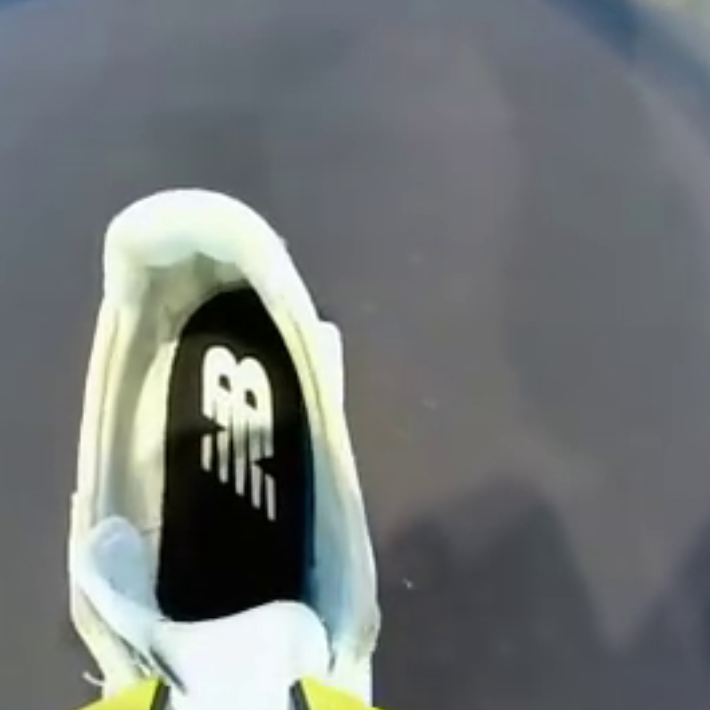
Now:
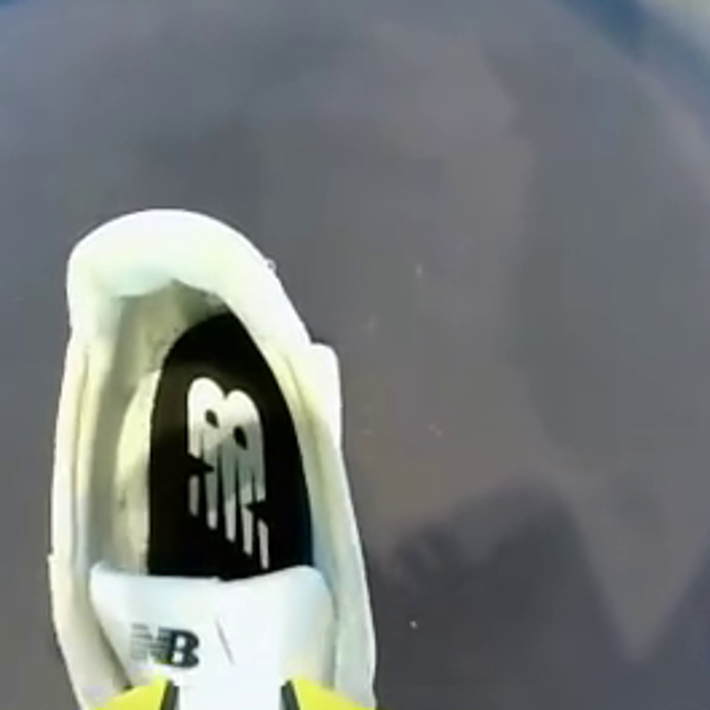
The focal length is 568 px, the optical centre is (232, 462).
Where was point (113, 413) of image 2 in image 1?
[135, 375]
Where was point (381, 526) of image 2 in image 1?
[379, 509]
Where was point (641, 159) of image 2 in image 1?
[637, 163]
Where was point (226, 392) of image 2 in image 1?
[239, 359]
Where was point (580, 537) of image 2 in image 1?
[564, 519]
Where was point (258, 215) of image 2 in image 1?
[268, 203]
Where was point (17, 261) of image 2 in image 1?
[38, 245]
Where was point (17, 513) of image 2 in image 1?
[31, 480]
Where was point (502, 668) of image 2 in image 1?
[486, 642]
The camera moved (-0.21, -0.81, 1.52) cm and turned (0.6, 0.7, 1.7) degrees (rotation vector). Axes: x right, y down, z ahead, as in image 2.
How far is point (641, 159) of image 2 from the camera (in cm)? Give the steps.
Match in image 1: (637, 163)
Lens distortion: too large to triangulate
Depth by eye ≈ 22.2 cm
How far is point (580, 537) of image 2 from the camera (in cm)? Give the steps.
Match in image 1: (564, 519)
Lens distortion: too large to triangulate
Depth by eye ≈ 20.6 cm
